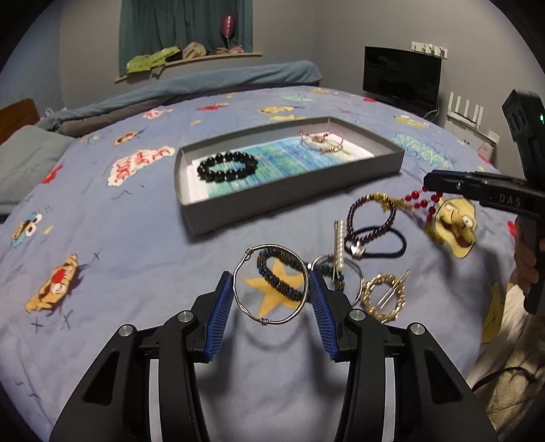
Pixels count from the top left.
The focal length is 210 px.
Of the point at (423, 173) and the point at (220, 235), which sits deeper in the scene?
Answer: the point at (423, 173)
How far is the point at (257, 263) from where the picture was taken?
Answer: about 17 cm
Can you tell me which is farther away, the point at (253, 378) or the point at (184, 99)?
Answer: the point at (184, 99)
